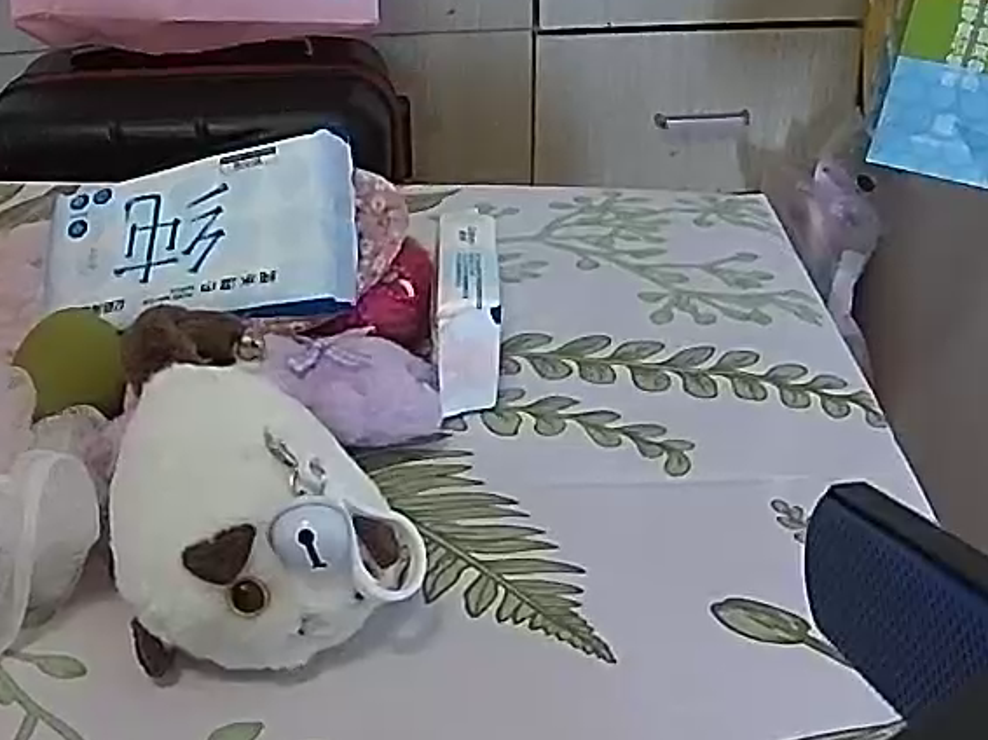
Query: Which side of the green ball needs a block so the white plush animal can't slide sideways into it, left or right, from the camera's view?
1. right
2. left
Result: 1.
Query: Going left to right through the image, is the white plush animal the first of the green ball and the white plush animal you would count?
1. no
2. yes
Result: 1.
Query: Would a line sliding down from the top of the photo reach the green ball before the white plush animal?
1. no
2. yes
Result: 2.
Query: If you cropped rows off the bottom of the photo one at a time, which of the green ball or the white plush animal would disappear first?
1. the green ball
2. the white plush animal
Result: 2.
